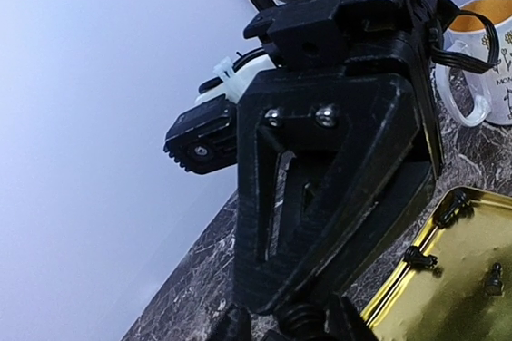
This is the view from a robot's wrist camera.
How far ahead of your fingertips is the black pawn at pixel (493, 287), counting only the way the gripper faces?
Roughly 0.055 m

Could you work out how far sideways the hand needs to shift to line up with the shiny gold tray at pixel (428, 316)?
Right: 0.111 m

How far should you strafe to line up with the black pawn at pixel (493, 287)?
Right: 0.148 m

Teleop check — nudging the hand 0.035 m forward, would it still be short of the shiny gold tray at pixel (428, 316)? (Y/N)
Y

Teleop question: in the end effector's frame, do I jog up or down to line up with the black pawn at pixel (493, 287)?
Down

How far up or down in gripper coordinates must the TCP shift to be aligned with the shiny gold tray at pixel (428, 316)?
Down: 0.114 m

